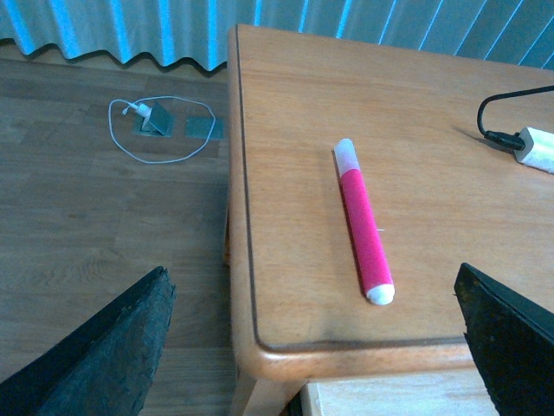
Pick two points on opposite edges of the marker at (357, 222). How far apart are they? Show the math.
Actual size ≈ 1.6 cm
Edge pixels: (348, 225), (374, 219)
Apparent size = sqrt((374 - 348)^2 + (225 - 219)^2) = 27 px
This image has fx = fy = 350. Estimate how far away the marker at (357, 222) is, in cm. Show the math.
Depth = focal length * actual size / apparent size = 350 * 1.6 / 27 = 20.7 cm
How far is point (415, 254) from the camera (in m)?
0.215
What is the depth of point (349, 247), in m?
0.209
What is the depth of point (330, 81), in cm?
35.4
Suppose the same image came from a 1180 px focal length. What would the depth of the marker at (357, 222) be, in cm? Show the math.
Depth = focal length * actual size / apparent size = 1180 * 1.6 / 27 = 69.9 cm
